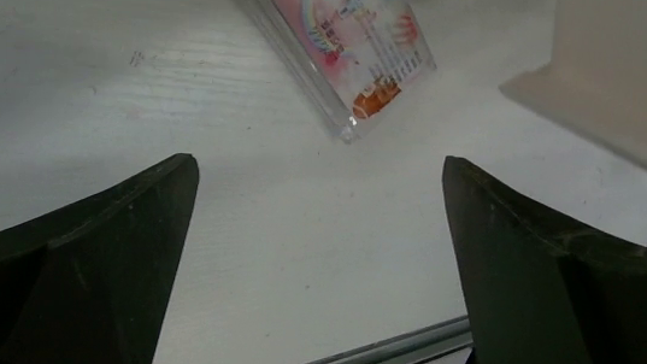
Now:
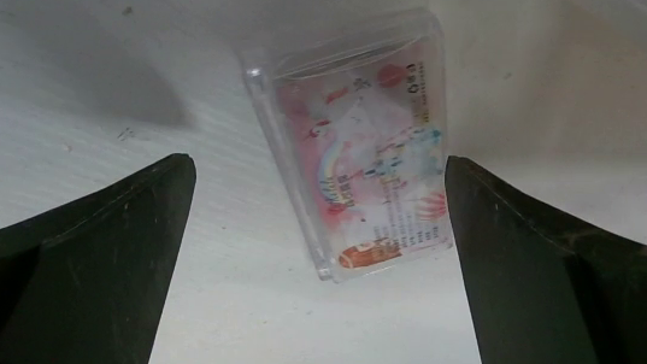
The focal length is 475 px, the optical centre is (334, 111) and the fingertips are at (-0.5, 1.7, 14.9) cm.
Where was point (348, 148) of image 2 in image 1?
out of view
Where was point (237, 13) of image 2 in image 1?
out of view
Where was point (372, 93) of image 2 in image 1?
out of view
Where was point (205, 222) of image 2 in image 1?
[232, 129]
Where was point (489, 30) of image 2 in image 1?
out of view
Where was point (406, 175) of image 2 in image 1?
[372, 5]
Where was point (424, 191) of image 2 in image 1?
[392, 17]
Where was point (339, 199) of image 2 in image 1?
[330, 47]
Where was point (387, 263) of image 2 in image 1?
[393, 102]
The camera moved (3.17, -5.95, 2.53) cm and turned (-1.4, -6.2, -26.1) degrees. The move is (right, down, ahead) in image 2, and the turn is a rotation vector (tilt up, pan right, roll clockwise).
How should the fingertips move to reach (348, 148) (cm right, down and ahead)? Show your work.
Same point in image 1: out of view, so can't triangulate
Depth by eye ≈ 16.6 cm
Right of the camera = (x − centre x) × depth / focal length = (348 − 334) × 16.6 / 475 = 0.5 cm
Down from the camera = (y − centre y) × depth / focal length = (148 − 111) × 16.6 / 475 = 1.3 cm
From the fingertips = (right, down, depth) − fingertips = (0.5, 1.3, 16.6) − (-0.5, 1.7, 14.9) = (1.0, -0.4, 1.7) cm
Would closing now pinch that exact spot? maybe
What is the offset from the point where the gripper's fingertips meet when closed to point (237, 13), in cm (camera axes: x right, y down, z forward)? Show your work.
Same point in image 1: out of view, so can't triangulate
Depth by eye ≈ 14.2 cm
Right of the camera = (x − centre x) × depth / focal length = (237 − 334) × 14.2 / 475 = -2.9 cm
Down from the camera = (y − centre y) × depth / focal length = (13 − 111) × 14.2 / 475 = -2.9 cm
From the fingertips = (right, down, depth) − fingertips = (-2.9, -2.9, 14.2) − (-0.5, 1.7, 14.9) = (-2.4, -4.6, -0.7) cm
Would closing now pinch that exact spot? no
